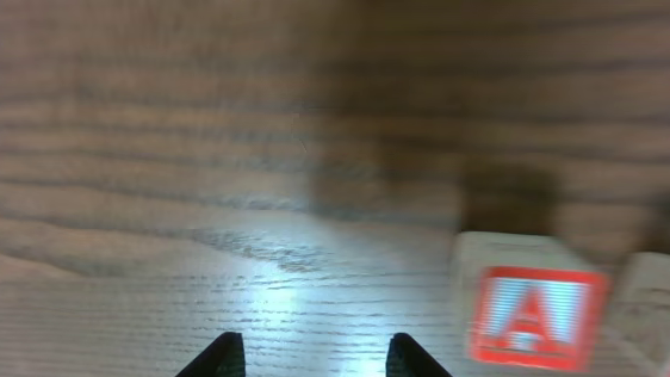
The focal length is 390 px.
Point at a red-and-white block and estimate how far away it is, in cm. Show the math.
Location: (529, 291)
Opposite edges: (520, 366), (533, 236)
Apparent size = √((533 − 520)² + (366 − 236)²) = 131 px
Real size ≈ 4.2 cm
Distance = focal length × real size / apparent size = 390 × 4.2 / 131 = 12.5 cm
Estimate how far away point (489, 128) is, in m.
0.12
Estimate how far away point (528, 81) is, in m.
0.12
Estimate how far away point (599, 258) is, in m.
0.13
